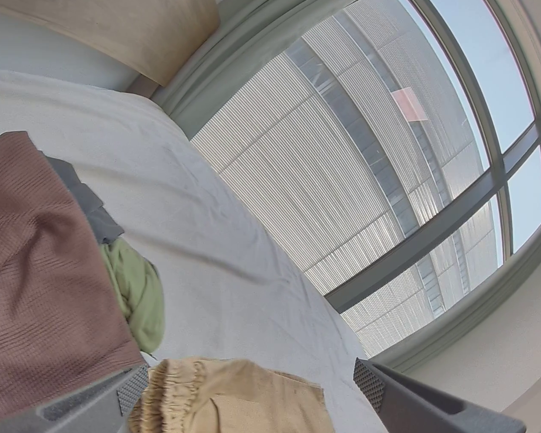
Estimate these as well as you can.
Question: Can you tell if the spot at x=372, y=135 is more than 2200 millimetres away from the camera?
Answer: No

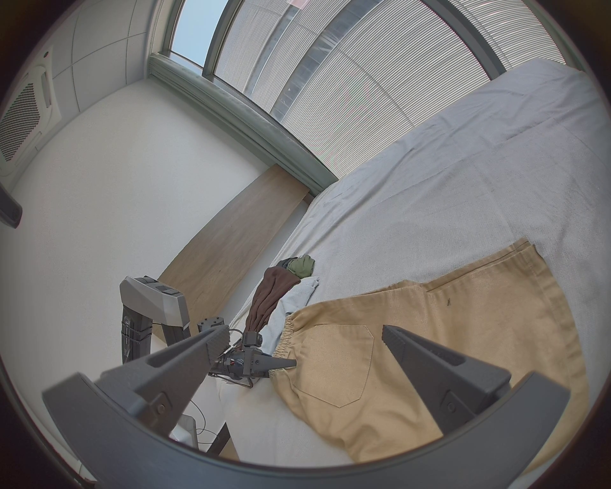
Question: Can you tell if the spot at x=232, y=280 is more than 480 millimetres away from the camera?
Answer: Yes

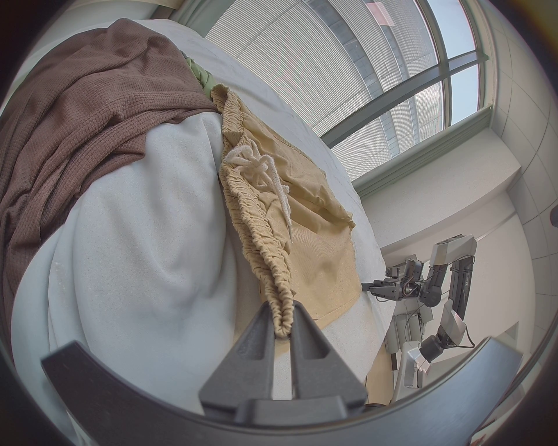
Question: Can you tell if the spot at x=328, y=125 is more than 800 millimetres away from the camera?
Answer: Yes

